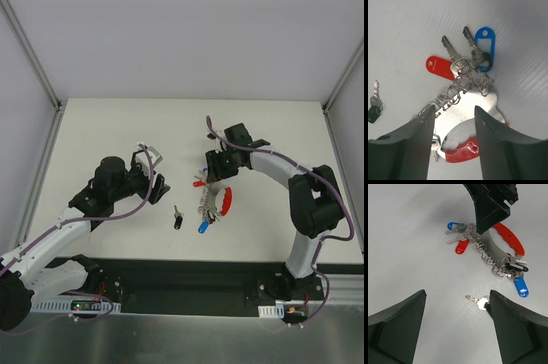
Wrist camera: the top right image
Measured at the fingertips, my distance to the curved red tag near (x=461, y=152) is 10.2 cm.
